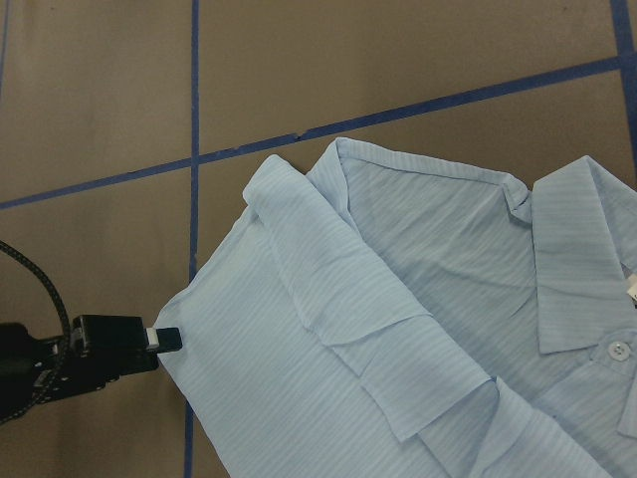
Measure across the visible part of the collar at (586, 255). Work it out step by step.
Actual size ≈ 12.4 cm
Edge pixels: (581, 159), (592, 344)
Size in the image = sqrt((592 - 581)^2 + (344 - 159)^2) = 185 px
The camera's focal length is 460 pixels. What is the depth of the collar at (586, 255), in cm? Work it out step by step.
Distance = focal length * actual size / size in the image = 460 * 12.4 / 185 = 30.8 cm
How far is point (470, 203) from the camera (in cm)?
35.3
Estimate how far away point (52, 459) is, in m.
0.53
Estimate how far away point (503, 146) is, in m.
0.35
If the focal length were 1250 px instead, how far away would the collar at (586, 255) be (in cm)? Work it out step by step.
Distance = focal length * actual size / size in the image = 1250 * 12.4 / 185 = 83.8 cm
